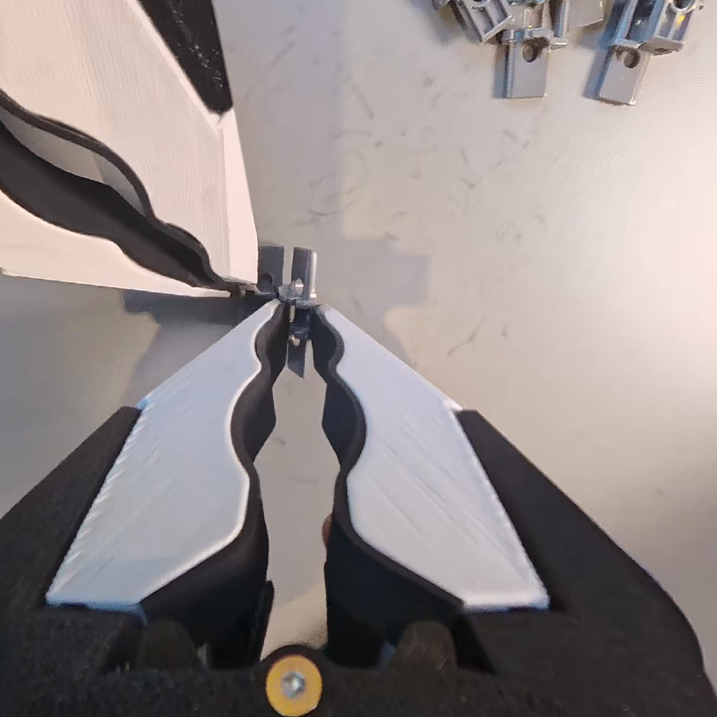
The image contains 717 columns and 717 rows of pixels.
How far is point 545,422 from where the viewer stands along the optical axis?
0.614 feet

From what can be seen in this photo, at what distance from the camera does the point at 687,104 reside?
0.526ft

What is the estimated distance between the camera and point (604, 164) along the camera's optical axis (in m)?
0.16

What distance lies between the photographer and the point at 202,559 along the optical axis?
0.215 feet

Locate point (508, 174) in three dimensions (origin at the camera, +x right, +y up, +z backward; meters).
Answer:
(0.043, 0.055, -0.158)

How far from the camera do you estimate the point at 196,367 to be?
0.10 meters

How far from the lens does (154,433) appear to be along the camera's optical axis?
0.09 m

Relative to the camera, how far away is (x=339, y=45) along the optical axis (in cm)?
13.9

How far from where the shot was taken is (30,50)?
0.07 m

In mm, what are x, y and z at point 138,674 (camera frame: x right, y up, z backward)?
(-23, -33, -50)

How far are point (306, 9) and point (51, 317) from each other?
116 millimetres

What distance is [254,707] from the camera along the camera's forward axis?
0.05 metres

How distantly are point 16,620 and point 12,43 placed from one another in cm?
7.5

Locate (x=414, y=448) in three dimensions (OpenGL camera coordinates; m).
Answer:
(0.009, -0.015, -0.088)
